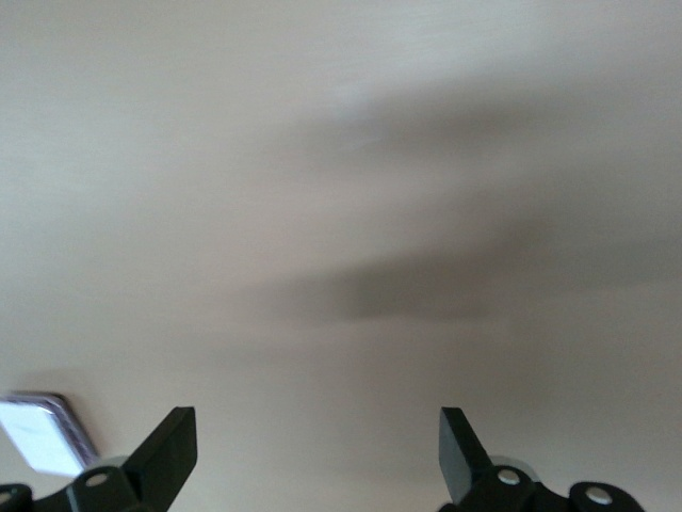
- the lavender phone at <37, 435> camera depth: 14.9 inches
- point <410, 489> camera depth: 12.0 inches
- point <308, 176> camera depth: 8.8 inches
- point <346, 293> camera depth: 9.8 inches
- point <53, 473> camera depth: 15.8 inches
